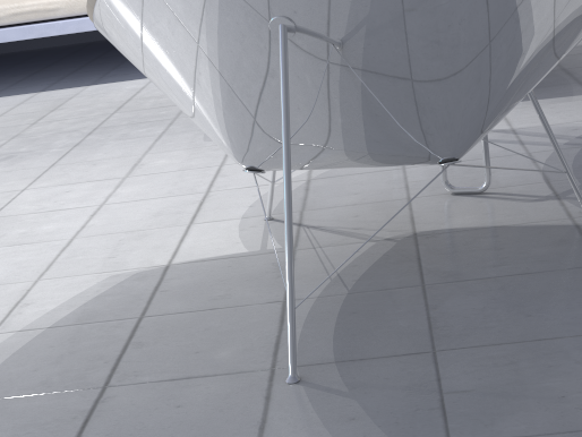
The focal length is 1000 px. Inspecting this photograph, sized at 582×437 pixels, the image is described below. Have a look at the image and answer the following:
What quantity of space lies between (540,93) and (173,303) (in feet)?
5.29

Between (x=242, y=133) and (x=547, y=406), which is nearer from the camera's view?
(x=547, y=406)

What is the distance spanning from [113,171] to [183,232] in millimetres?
706

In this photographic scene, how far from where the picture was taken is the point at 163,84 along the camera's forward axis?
5.33ft

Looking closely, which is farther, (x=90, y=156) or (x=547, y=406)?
(x=90, y=156)

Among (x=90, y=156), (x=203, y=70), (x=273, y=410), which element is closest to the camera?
(x=273, y=410)

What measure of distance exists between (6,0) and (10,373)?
131 inches

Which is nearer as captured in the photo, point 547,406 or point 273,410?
point 547,406

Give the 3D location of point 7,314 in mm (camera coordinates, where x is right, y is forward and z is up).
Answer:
(-502, 1806, -169)

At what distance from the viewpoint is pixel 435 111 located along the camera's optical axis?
147cm

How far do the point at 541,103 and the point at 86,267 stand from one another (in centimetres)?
144

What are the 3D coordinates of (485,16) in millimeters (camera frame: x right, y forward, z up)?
(264, 1348, 275)

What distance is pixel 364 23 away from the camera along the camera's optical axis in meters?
1.35

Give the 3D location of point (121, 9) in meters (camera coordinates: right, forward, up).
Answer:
(-0.25, 1.50, 0.31)

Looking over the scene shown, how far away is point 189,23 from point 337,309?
505 millimetres

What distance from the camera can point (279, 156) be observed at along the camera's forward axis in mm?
1610

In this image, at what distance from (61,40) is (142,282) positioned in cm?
475

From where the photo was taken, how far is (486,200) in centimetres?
203

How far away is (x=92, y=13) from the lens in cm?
159

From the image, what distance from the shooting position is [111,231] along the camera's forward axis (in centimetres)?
221

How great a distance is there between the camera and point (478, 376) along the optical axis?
132 cm

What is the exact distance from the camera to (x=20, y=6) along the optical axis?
4259 millimetres

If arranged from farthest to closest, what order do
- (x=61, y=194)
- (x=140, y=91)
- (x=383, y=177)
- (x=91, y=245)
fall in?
(x=140, y=91) > (x=61, y=194) > (x=383, y=177) > (x=91, y=245)
